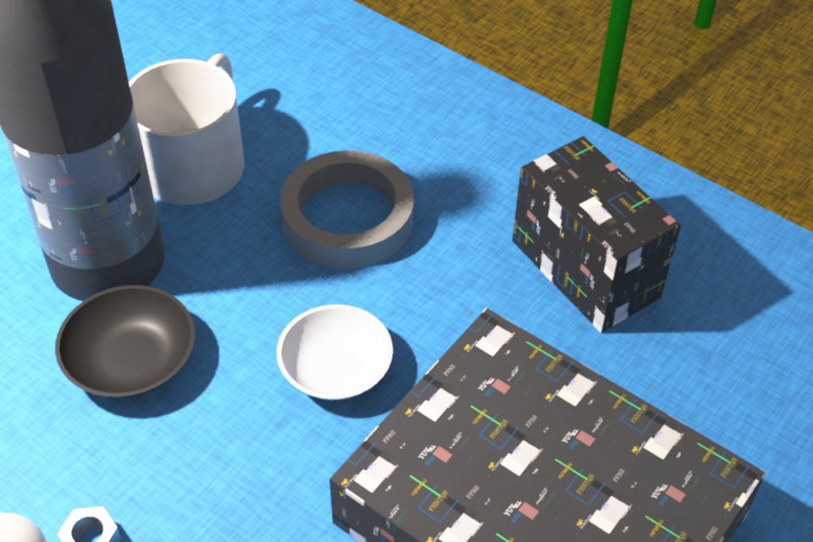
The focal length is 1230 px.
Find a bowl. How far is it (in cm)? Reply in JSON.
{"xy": [124, 341], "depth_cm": 88.8}
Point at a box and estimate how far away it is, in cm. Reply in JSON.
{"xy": [594, 233], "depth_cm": 85.3}
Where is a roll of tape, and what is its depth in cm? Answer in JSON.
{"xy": [351, 244], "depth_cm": 92.3}
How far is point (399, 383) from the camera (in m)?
0.873
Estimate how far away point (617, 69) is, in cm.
178.6
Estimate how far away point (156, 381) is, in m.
0.861
